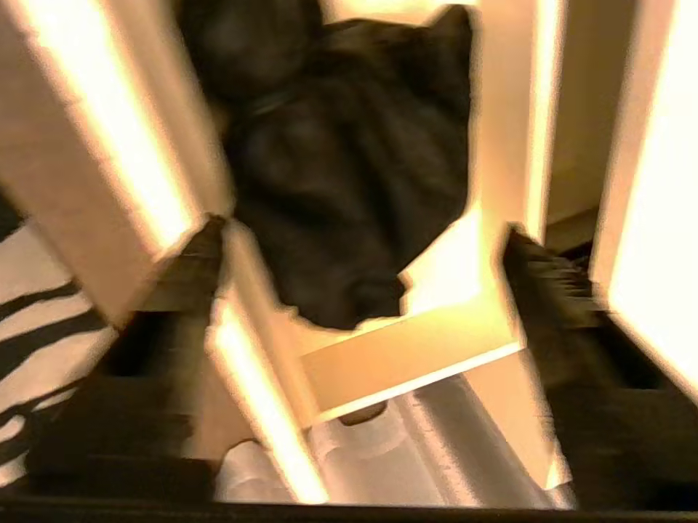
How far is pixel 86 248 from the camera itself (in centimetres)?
59.9

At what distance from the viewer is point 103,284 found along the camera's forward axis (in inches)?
25.04

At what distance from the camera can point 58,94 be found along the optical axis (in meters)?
0.494

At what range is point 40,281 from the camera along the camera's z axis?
0.598 m

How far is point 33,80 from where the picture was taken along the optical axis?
476 millimetres

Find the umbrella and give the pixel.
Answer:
[342,167]

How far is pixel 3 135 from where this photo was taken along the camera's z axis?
19.42 inches

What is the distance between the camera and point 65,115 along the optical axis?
0.506 metres

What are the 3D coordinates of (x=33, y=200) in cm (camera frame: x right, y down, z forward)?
(-38.3, -7.4, 54.2)

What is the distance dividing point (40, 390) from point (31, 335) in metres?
0.112

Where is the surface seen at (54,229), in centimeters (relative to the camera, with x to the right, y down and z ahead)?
(-37.4, -4.0, 57.0)

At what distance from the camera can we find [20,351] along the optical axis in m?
0.643
